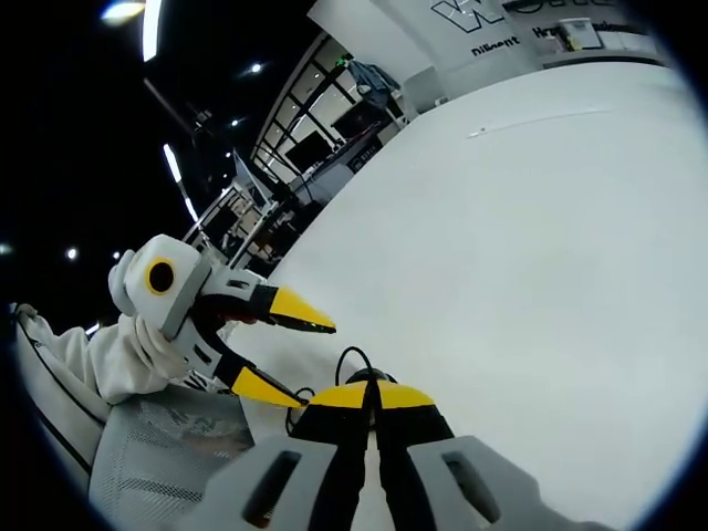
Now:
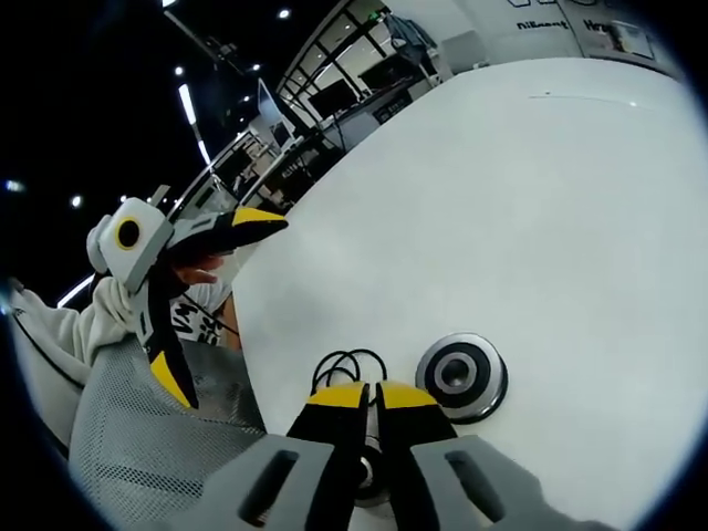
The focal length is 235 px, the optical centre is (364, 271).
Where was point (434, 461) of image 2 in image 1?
on the gripper
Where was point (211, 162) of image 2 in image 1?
[199, 219]
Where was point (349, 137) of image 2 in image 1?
[326, 189]
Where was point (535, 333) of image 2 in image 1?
[428, 361]
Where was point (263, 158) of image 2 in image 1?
[249, 214]
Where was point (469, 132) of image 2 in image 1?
[410, 187]
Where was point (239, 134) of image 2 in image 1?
[224, 190]
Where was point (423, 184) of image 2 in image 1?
[368, 246]
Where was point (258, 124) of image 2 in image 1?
[240, 181]
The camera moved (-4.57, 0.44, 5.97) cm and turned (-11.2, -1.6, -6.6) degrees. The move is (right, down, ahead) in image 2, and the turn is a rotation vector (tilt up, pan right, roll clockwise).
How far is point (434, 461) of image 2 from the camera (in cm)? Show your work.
Same point in image 1: it moves with the camera, so can't triangulate
Depth by eye ≈ 4.4 cm
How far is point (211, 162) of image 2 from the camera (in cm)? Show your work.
Same point in image 1: (199, 219)
Lens distortion: too large to triangulate
Depth by eye ≈ 376.8 cm
